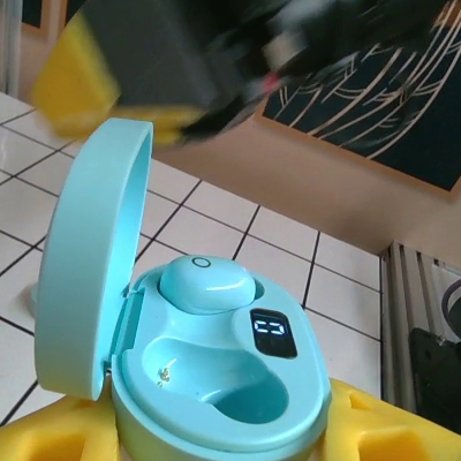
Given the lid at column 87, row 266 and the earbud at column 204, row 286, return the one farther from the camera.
the earbud
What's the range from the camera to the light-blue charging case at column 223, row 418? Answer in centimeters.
Close to 6.8 centimeters.
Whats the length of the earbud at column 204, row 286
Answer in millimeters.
I make the earbud at column 204, row 286 about 20 millimeters.
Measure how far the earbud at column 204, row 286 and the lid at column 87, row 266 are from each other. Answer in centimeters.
3.2 centimeters or so.
